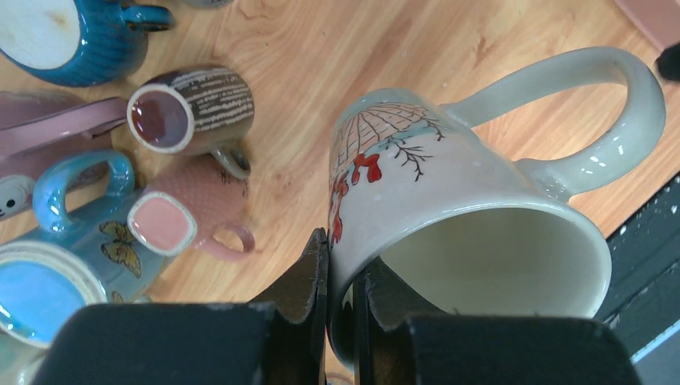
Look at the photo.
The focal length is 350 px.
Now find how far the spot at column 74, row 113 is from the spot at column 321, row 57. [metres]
0.177 m

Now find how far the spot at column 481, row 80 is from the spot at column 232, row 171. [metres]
0.209 m

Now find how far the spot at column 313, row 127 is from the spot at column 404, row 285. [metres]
0.224 m

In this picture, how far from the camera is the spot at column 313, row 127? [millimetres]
292 mm

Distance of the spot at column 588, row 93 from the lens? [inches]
10.9 in

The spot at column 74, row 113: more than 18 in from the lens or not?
No

